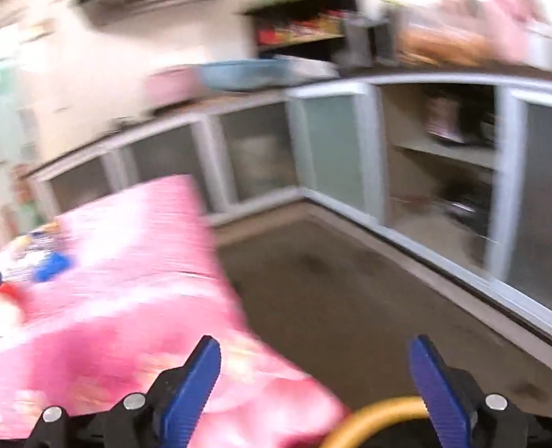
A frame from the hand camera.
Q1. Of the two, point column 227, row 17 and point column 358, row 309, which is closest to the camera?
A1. That would be point column 358, row 309.

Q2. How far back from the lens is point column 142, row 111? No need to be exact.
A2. 178 cm or so.

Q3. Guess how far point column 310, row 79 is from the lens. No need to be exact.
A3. I'd say 128 cm.

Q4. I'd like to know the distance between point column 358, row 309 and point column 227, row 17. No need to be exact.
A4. They're about 197 cm apart.

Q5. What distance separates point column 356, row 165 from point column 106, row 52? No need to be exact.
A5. Estimated: 171 cm.

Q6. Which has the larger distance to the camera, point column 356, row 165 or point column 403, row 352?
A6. The more distant is point column 356, row 165.

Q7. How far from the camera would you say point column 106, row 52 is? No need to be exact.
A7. It's roughly 155 cm from the lens.

